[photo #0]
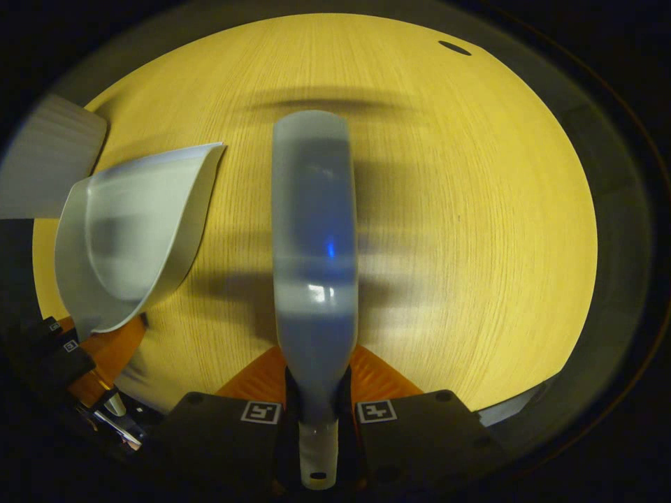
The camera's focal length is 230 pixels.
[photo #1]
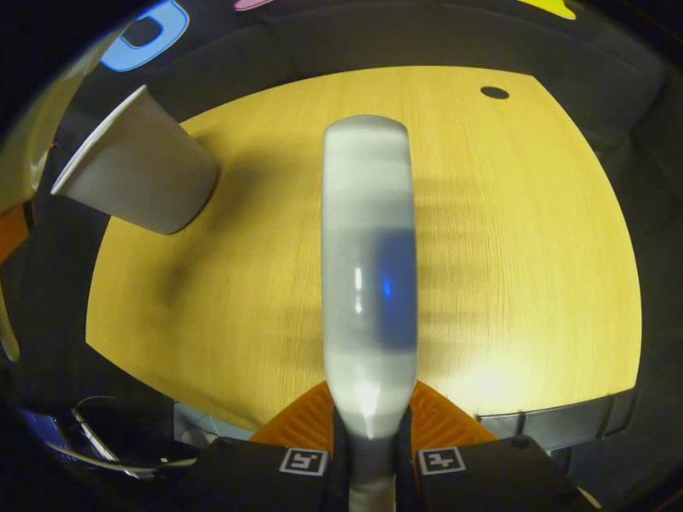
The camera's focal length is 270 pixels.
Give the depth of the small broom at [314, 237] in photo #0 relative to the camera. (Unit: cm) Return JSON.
{"value_cm": 8.9}

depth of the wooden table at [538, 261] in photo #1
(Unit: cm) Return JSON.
{"value_cm": 23.6}

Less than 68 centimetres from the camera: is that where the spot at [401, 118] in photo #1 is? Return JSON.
{"value": true}

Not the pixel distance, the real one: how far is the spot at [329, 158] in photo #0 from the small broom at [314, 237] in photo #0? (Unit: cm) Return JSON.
{"value_cm": 4.0}

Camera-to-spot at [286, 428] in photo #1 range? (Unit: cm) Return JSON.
{"value_cm": 8.3}

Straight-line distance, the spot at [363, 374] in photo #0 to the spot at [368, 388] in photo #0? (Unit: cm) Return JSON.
{"value_cm": 1.2}

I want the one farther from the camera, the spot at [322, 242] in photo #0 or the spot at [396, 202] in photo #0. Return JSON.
{"value": "spot at [396, 202] in photo #0"}

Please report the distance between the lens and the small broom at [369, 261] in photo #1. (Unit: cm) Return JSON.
{"value_cm": 9.3}

